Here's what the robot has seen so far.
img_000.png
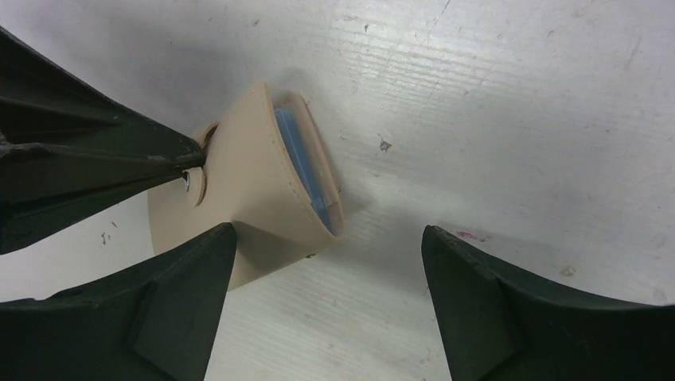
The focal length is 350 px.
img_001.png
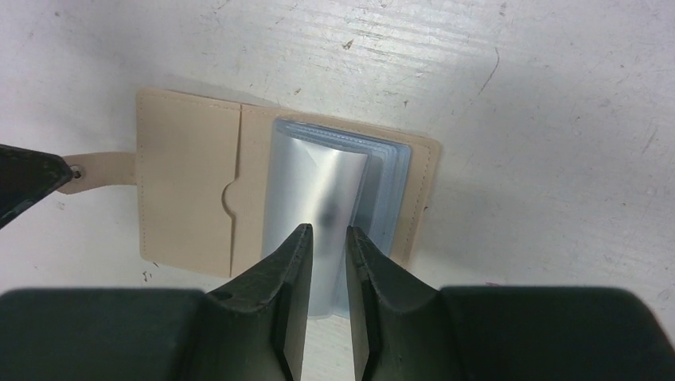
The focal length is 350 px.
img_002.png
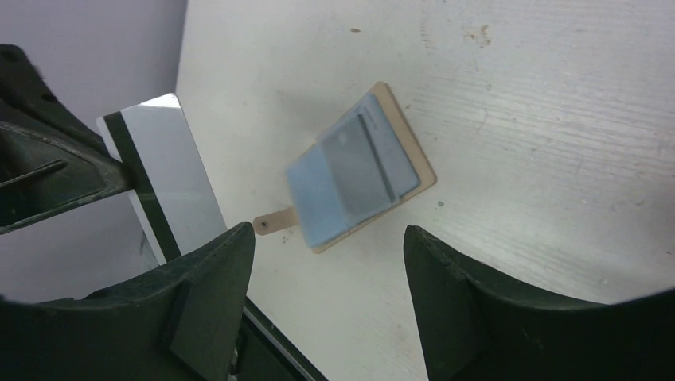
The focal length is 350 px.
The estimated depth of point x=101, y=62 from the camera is 56.6cm.
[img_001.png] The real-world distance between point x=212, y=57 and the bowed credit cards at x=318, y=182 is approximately 8.8cm.
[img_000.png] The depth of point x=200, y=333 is 11.1cm.
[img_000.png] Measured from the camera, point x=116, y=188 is 13.7cm away.
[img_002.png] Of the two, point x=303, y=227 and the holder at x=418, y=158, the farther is point x=303, y=227.
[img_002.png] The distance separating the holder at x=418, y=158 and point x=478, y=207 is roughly 6.1cm.
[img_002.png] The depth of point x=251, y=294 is 44.8cm.
